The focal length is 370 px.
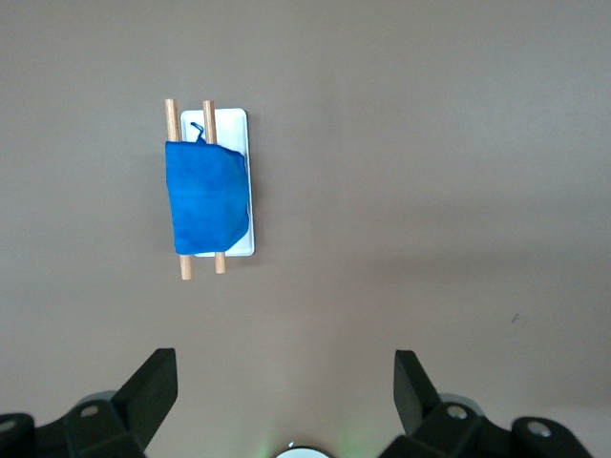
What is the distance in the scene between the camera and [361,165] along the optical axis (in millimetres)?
606

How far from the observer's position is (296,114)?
0.596 meters

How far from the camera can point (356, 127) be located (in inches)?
23.43

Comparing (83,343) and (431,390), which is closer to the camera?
(431,390)

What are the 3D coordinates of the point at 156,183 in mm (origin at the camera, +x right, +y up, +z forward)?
(-259, 84, 627)

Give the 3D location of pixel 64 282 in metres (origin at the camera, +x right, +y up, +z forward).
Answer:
(-0.443, -0.090, 0.666)

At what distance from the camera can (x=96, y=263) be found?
0.657m

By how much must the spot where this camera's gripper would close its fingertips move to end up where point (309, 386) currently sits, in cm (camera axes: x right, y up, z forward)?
(1.3, -22.1, 51.5)

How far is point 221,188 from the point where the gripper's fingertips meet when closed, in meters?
0.382

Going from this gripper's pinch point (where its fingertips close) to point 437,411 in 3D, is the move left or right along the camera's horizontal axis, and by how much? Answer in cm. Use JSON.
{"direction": "right", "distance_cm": 4.8}

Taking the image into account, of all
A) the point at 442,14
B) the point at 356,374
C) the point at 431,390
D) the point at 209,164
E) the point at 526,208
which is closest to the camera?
the point at 431,390

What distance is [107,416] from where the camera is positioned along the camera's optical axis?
104 mm

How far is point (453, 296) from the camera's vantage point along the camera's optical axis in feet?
2.090

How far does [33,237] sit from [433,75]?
2.412 feet

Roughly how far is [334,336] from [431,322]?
0.561 ft

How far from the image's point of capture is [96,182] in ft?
2.071

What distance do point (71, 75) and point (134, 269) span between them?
337 millimetres

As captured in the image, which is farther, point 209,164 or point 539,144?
point 539,144

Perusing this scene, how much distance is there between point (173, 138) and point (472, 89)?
45.5 cm

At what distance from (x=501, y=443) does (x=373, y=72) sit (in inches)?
22.56

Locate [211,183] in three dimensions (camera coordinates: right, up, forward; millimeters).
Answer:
(-130, 66, 497)

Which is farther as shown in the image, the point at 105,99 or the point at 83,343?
the point at 83,343

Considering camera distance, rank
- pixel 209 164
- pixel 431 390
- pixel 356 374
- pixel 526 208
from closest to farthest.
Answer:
pixel 431 390, pixel 209 164, pixel 526 208, pixel 356 374

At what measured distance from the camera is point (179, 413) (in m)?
0.703

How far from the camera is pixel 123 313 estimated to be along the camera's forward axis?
0.671 metres

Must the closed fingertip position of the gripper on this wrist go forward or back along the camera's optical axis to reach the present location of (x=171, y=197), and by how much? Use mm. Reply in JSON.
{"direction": "forward", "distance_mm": 325}

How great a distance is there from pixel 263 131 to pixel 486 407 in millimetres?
633
